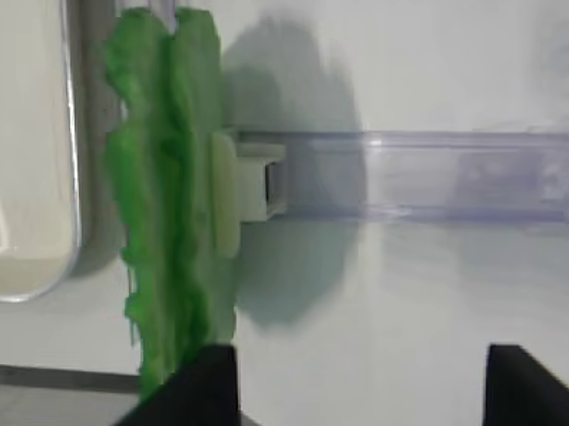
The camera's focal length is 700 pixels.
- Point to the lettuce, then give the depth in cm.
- (165, 243), 18 centimetres
